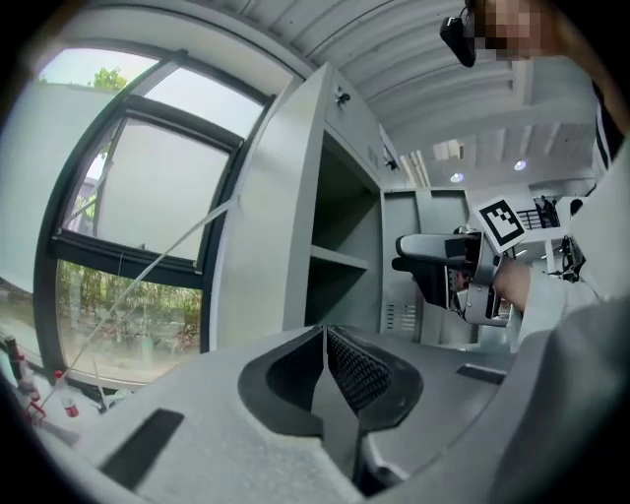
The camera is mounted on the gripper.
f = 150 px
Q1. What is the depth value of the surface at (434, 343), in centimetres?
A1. 26.0

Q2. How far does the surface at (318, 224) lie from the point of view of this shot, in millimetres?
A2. 583

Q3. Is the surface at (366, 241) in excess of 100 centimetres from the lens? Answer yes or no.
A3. No.

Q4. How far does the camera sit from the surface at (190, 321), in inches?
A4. 23.0

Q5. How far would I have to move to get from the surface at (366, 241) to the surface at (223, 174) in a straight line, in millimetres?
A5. 879

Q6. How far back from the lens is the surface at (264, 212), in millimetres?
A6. 251

